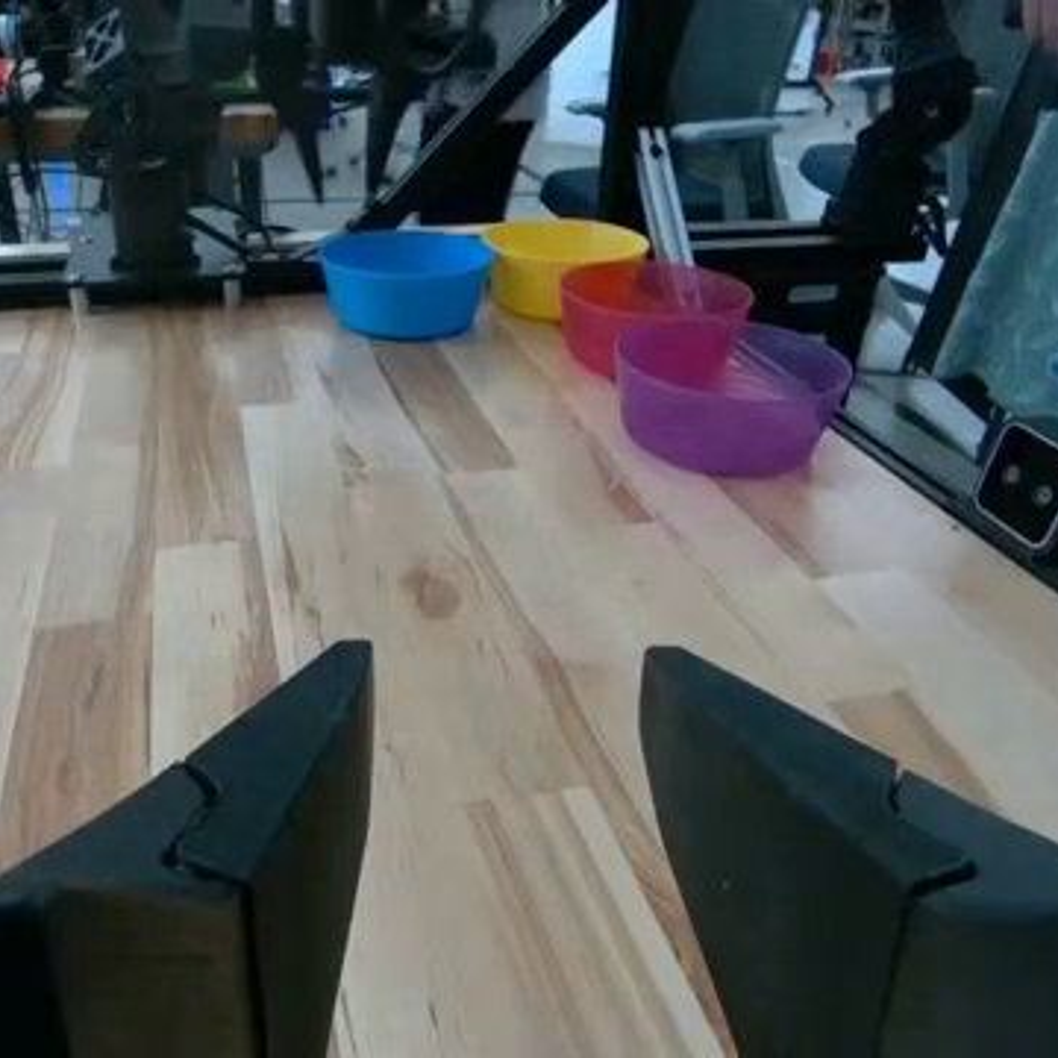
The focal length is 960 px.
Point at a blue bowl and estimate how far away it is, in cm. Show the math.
Position in the image: (436, 277)
Opposite edges: (327, 285), (483, 285)
Size in pixels = 483 - 327 = 156 px
Real size ≈ 10.6 cm
Depth = focal length * real size / size in pixels = 960 * 10.6 / 156 = 65.2 cm
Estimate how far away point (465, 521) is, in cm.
43.6
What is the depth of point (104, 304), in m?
0.705
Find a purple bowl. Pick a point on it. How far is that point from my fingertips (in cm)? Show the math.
Where the fingertips would meet: at (517, 707), depth ≈ 11.0 cm
Purple bowl: at (730, 430), depth ≈ 45.5 cm
Ahead = object depth - fingertip depth = 45.5 - 11.0 = 34.5 cm
Right of the fingertips ≈ 13.4 cm
Down from the fingertips ≈ -7.2 cm
Total distance = sqrt(ahead^2 + right^2 + down^2) = sqrt(34.5^2 + 13.4^2 + (-7.2)^2) = 37.7 cm
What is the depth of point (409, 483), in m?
0.467
